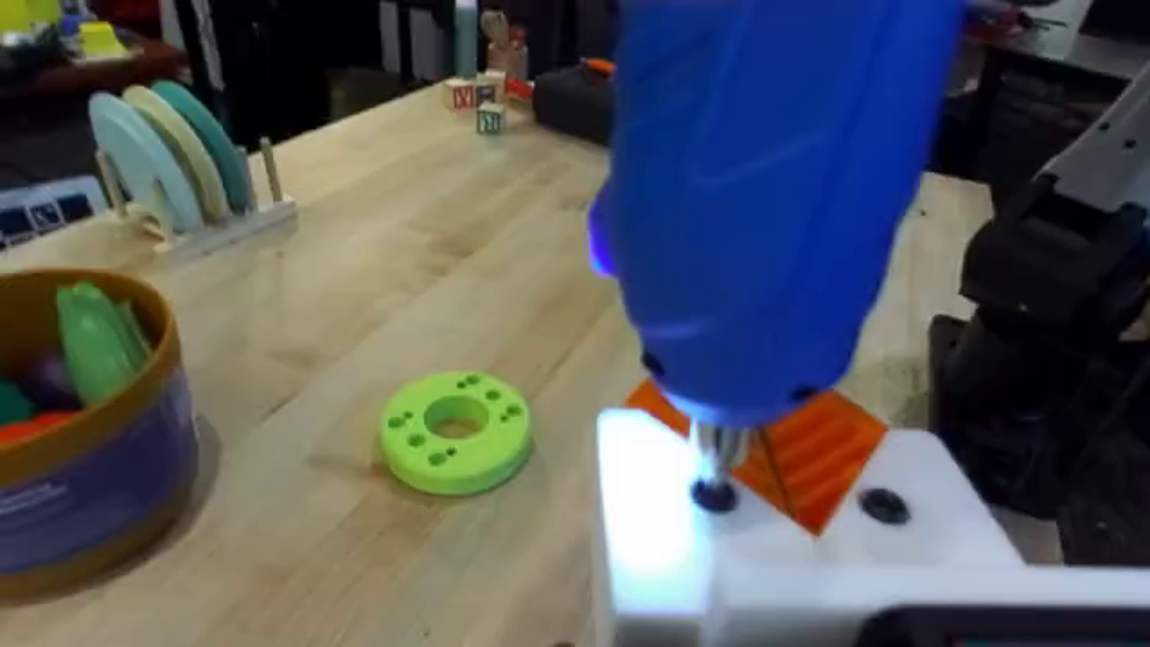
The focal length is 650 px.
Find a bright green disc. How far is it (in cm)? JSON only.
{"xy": [457, 428], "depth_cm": 40.0}
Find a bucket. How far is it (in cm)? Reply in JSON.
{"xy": [108, 460], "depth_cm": 27.4}
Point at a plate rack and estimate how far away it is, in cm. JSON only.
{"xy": [227, 232], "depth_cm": 55.5}
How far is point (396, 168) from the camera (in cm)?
72.1
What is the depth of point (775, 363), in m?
0.091
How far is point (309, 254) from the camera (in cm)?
55.8
